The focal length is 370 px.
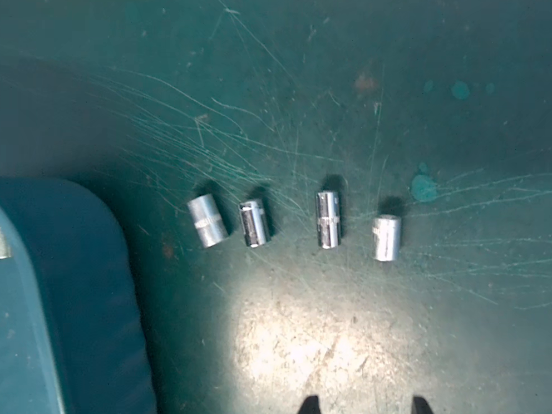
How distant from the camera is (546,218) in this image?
0.15 metres

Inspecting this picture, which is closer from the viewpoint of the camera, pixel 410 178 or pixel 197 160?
pixel 410 178

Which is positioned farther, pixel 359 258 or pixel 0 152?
pixel 0 152

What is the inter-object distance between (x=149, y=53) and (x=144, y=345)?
0.14 metres

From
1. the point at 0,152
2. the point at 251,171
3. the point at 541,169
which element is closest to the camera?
the point at 541,169

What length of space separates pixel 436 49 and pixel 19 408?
301 mm

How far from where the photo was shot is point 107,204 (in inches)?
8.89

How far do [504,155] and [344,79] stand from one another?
0.08 m

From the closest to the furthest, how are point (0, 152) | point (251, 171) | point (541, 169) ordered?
1. point (541, 169)
2. point (251, 171)
3. point (0, 152)

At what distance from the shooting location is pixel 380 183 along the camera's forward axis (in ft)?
0.58

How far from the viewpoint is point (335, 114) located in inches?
7.12

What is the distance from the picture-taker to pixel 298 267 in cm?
19.3

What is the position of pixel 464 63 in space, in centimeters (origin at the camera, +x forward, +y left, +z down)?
(15.9, -8.6, -6.2)

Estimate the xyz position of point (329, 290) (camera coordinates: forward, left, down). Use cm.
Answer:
(18.9, -2.8, 4.0)

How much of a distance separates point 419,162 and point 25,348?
0.24 m

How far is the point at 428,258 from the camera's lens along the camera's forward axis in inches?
6.72

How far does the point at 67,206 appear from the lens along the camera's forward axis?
0.19 metres

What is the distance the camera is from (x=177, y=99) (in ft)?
0.68

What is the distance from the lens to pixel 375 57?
0.566 ft

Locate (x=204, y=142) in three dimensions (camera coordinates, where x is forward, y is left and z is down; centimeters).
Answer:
(20.4, 3.4, -3.0)

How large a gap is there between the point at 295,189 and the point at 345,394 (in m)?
0.10

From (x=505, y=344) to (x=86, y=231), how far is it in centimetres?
20.4

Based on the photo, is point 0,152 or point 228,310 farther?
point 0,152
